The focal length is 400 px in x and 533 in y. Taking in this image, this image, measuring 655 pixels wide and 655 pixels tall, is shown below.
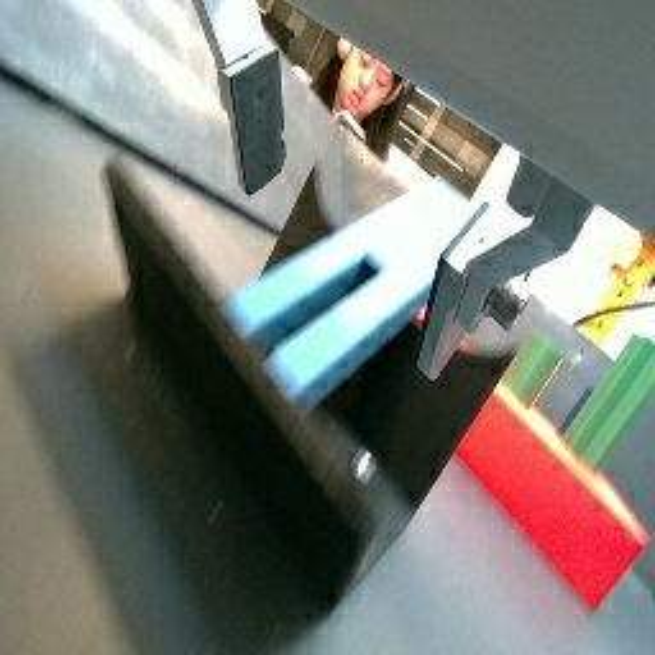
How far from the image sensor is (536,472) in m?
0.29

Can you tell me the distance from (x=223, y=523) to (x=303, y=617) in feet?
0.09

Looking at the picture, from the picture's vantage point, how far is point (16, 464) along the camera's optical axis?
0.08 meters

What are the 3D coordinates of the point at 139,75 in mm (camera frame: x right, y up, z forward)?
(-147, 154, 321)

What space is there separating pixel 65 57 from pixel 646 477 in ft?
2.15

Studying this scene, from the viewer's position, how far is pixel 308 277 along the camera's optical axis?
15.7cm

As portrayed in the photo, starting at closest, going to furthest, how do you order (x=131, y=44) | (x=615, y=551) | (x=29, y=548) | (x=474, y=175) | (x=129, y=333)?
1. (x=29, y=548)
2. (x=129, y=333)
3. (x=615, y=551)
4. (x=131, y=44)
5. (x=474, y=175)

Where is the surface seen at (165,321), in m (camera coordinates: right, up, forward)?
(-0.050, 0.002, 0.128)

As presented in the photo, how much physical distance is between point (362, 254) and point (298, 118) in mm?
441

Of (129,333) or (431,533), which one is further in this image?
(431,533)

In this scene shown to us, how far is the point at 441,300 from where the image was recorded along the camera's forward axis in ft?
0.37

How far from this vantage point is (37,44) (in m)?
0.25

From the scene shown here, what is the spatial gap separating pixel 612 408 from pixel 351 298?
0.32 m

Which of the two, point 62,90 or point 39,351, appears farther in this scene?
point 62,90

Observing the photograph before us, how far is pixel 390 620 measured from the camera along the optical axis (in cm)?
12.5

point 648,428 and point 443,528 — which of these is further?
point 648,428

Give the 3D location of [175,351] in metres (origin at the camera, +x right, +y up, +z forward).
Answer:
(-0.047, -0.006, 0.130)

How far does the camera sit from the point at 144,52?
12.94 inches

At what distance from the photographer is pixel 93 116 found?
0.28m

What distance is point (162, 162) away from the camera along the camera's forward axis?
0.34 meters

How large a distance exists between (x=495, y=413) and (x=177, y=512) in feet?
0.86

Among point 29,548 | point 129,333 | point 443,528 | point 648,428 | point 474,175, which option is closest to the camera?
point 29,548

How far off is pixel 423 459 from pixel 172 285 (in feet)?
0.38
